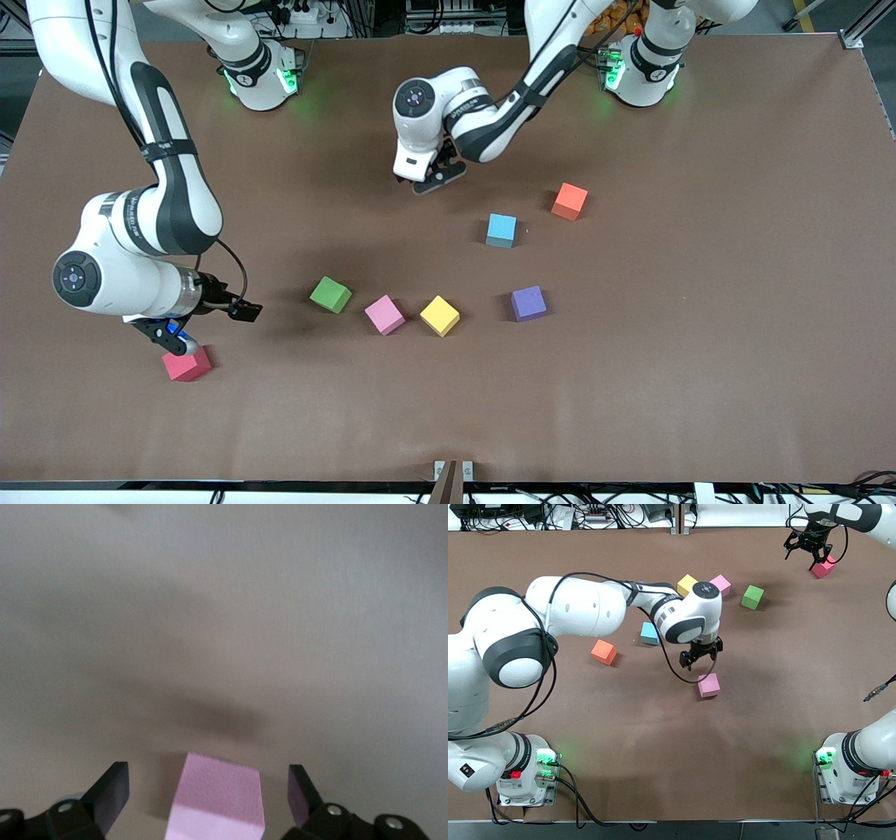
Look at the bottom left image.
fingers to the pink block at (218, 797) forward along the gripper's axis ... 1.3 centimetres
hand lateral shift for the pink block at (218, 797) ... right by 0.5 centimetres
